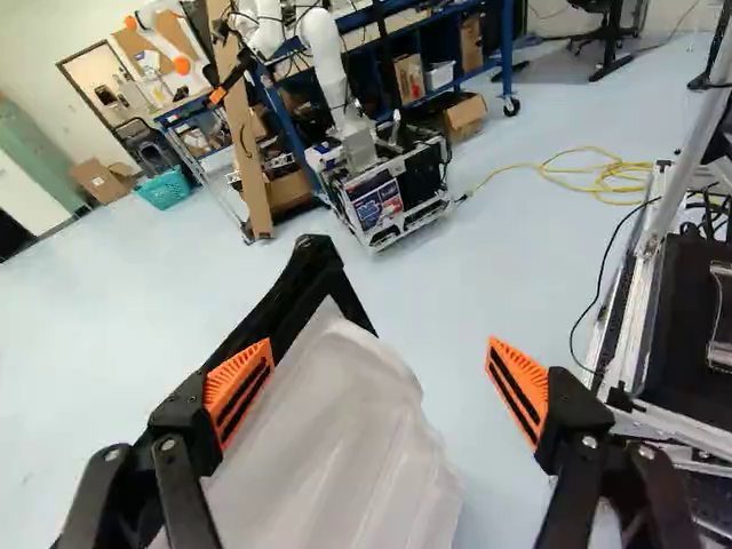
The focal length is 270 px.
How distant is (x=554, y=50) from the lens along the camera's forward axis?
331.2cm

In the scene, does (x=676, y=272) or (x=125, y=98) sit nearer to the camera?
(x=676, y=272)

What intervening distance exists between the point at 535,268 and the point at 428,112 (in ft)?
5.090

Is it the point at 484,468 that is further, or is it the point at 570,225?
the point at 570,225

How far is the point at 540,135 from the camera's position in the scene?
6.278ft

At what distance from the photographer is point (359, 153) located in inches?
53.13

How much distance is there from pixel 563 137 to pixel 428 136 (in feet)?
3.786

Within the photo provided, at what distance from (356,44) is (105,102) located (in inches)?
234.65

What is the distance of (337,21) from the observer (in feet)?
4.875

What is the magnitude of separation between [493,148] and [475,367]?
1.768m

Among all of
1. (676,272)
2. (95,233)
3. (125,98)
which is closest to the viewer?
(676,272)

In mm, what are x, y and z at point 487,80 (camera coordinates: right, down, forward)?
(1289, -2412, 3149)

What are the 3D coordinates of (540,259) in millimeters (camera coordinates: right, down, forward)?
(699, -119, 1166)

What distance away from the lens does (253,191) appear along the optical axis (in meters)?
1.824

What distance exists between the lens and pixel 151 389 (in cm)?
124.4

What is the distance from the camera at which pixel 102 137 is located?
485.1 cm

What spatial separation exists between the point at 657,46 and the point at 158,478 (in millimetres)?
4432

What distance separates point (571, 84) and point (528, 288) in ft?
8.319

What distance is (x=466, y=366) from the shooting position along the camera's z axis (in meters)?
0.912

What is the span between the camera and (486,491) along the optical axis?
2.202ft

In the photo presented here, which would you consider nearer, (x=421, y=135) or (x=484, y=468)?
(x=484, y=468)

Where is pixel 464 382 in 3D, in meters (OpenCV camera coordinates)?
(0.284, 0.312, 0.883)

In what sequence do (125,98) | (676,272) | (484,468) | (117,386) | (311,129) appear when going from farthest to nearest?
1. (125,98)
2. (311,129)
3. (117,386)
4. (484,468)
5. (676,272)
